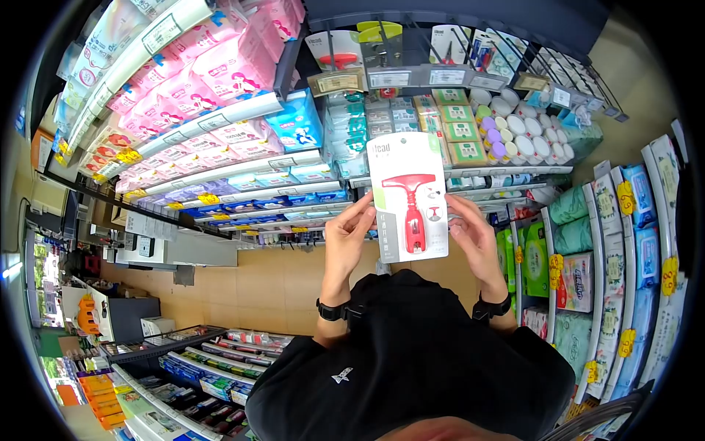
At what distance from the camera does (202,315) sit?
1.710m

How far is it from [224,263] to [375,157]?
1938 mm

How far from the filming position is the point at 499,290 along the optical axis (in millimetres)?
320

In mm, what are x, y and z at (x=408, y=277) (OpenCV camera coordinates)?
(164, 157, 591)

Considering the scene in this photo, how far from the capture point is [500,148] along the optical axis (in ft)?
1.737

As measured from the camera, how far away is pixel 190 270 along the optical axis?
1.868 meters

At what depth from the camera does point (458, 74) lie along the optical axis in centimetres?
26.9

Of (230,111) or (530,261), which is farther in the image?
(530,261)

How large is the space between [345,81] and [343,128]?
316 mm

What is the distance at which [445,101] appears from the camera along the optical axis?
24.37 inches

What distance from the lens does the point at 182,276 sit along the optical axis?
1910mm

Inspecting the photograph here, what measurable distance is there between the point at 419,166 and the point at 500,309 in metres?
0.306

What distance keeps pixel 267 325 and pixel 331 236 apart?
5.270 ft

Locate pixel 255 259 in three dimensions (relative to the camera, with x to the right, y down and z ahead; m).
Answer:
(-0.754, 0.326, 1.719)

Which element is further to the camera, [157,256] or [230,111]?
[157,256]

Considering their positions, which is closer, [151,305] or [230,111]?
[230,111]

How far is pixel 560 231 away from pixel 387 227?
96.0 centimetres

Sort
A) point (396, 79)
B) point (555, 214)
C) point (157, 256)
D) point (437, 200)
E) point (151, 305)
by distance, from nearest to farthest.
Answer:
point (396, 79)
point (437, 200)
point (555, 214)
point (157, 256)
point (151, 305)

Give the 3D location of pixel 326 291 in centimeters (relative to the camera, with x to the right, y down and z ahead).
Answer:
(-3.8, 12.7, 38.6)

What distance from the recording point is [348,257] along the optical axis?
14.37 inches

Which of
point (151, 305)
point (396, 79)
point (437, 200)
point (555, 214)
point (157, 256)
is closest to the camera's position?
point (396, 79)

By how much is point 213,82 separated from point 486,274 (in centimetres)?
50.4

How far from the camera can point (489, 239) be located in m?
0.305
